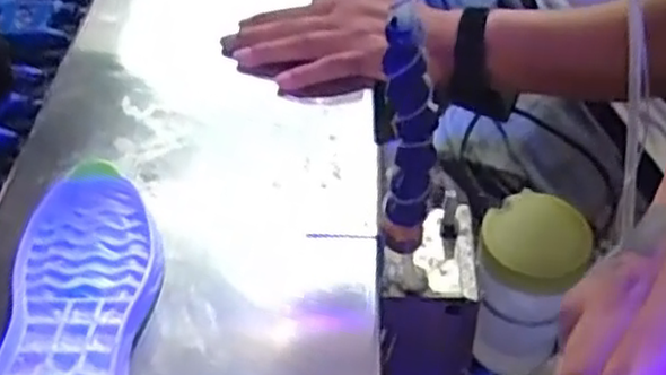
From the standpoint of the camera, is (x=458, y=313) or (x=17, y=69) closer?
(x=458, y=313)

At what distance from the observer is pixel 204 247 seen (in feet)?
1.663

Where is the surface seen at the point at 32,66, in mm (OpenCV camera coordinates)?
(-244, -100, 692)

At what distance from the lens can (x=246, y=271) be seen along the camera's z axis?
1.639 feet

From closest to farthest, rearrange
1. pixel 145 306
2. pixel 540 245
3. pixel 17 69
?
pixel 145 306
pixel 540 245
pixel 17 69

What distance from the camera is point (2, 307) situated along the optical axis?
477 mm

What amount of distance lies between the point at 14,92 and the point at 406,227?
0.359 metres

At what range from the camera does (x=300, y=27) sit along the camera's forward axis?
2.131 ft

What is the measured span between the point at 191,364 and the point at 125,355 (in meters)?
0.034

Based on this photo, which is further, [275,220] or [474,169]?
[474,169]

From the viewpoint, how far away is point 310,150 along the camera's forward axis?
1.889 feet

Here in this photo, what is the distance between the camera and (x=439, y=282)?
0.566 m

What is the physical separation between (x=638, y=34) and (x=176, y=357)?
0.342 m

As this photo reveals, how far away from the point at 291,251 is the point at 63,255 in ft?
0.438

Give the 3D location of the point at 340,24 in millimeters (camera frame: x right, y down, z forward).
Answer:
(7, -126, 641)

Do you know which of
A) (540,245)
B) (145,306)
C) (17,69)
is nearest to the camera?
(145,306)

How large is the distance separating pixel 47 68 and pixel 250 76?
7.16 inches

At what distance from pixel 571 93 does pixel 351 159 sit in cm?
19.7

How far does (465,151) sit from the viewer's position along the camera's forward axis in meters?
0.755

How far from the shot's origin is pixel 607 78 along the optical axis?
0.630 m

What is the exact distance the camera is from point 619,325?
0.656 feet

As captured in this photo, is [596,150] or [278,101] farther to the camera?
[596,150]

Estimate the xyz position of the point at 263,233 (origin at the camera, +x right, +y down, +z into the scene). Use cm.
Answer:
(-4.1, 2.7, 51.4)
